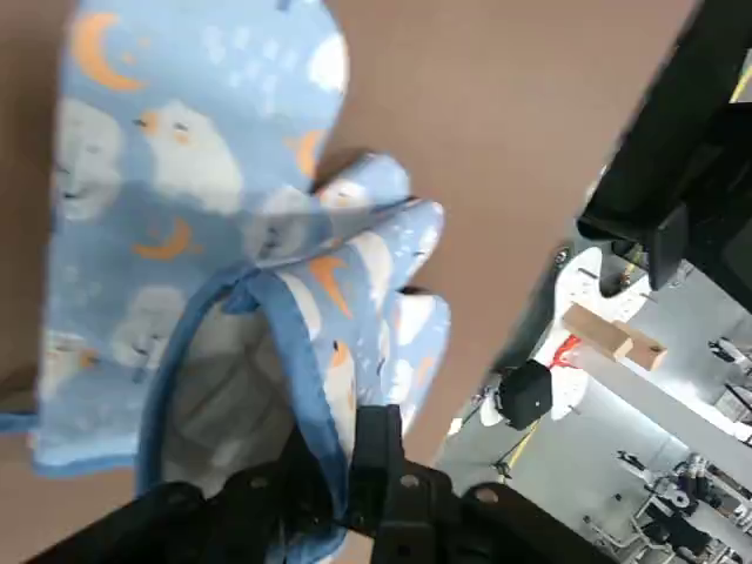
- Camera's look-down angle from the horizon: 46 degrees
